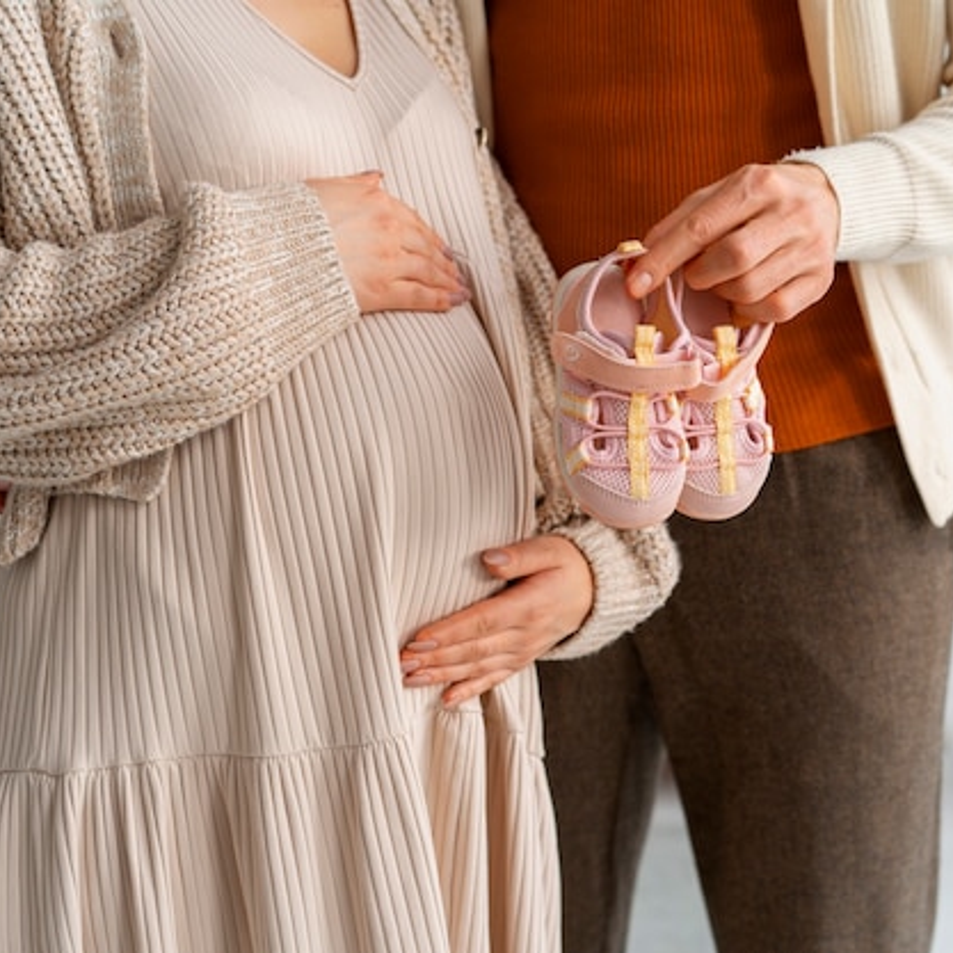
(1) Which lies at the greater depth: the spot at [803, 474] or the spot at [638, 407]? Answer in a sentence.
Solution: Between the spot at [803, 474] and the spot at [638, 407], the one lying at greater depth is the spot at [803, 474].
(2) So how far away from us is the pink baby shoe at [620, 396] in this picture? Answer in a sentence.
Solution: The camera's distance to the pink baby shoe at [620, 396] comes out to 1079 millimeters.
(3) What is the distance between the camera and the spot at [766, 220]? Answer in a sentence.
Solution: Looking through the camera, the spot at [766, 220] is about 1106 millimeters away.
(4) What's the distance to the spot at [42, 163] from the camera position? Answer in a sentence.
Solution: The scene depth at the spot at [42, 163] is 1127 millimeters.
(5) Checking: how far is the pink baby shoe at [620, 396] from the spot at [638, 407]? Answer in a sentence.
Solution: As the crow flies, the pink baby shoe at [620, 396] to the spot at [638, 407] is 11 millimeters.
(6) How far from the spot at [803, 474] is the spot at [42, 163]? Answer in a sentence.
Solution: The straight-line distance between the spot at [42, 163] and the spot at [803, 474] is 491 millimeters.
